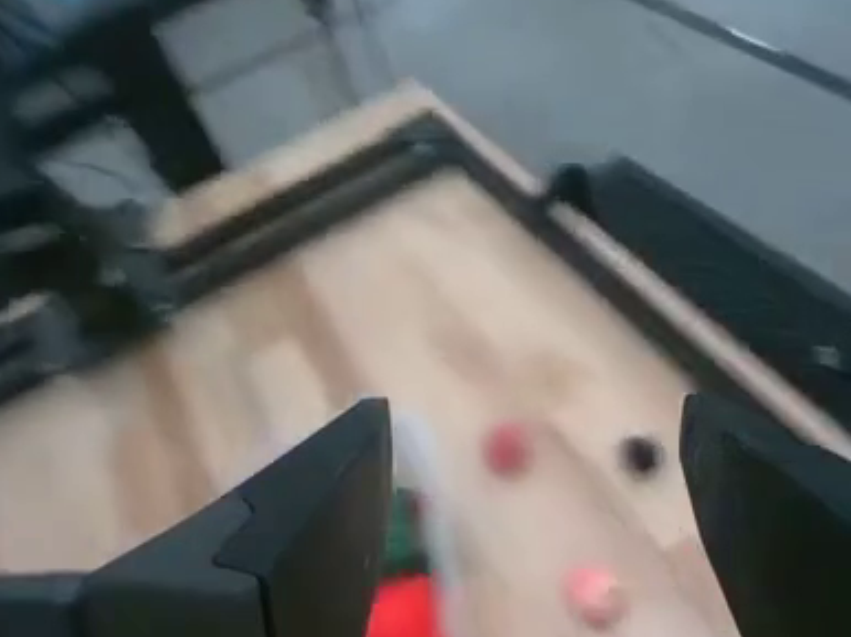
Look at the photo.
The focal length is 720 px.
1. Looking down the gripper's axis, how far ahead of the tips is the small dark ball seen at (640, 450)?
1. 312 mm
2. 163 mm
1
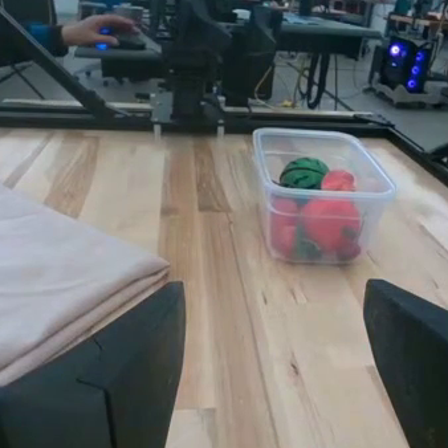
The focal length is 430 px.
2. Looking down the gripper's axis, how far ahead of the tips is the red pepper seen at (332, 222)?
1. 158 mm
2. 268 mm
2
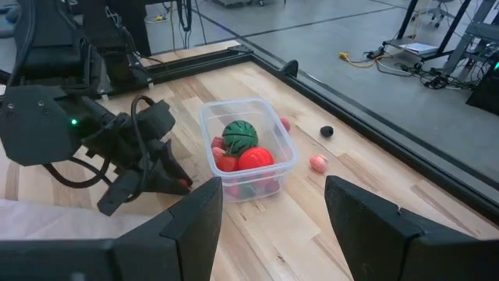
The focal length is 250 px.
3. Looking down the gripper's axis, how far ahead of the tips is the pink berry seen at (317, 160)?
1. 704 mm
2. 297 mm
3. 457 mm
2
